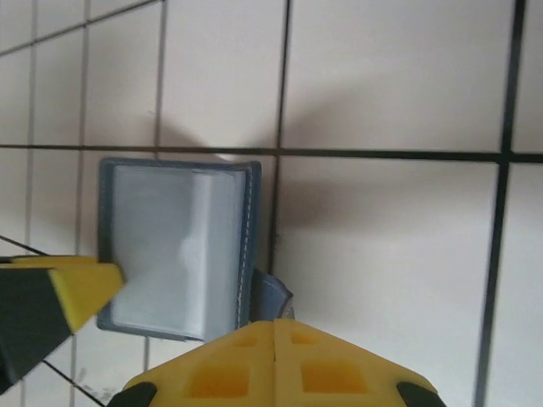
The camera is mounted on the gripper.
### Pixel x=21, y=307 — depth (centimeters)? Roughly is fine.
~19 centimeters

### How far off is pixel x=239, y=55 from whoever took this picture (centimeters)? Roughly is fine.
~21 centimeters

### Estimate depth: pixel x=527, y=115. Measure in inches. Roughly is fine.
~5 inches

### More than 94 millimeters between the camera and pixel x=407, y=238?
Yes

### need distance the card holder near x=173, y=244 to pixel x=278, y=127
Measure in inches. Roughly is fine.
~3 inches

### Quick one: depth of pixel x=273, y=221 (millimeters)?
~200 millimeters

